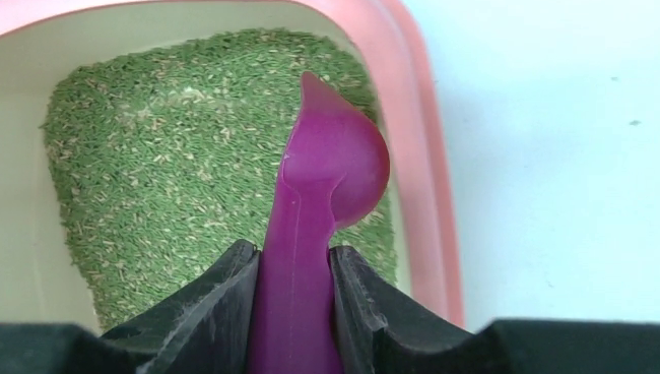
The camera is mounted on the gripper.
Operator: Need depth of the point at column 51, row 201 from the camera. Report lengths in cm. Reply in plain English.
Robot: The range from the camera to the point at column 51, row 201 is 30.3 centimeters.
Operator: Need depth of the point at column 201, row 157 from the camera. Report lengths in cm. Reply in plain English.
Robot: The range from the camera to the point at column 201, row 157 is 31.1 centimeters.
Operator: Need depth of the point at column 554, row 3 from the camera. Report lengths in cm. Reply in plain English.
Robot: The range from the camera to the point at column 554, row 3 is 31.5 centimeters.
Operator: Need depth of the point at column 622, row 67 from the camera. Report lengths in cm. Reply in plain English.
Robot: The range from the camera to the point at column 622, row 67 is 32.0 centimeters.
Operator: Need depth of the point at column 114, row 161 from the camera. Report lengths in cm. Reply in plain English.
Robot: The range from the camera to the point at column 114, row 161 is 30.8 centimeters.
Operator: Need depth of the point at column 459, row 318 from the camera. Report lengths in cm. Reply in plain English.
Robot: The range from the camera to the point at column 459, row 318 is 24.9 centimeters.
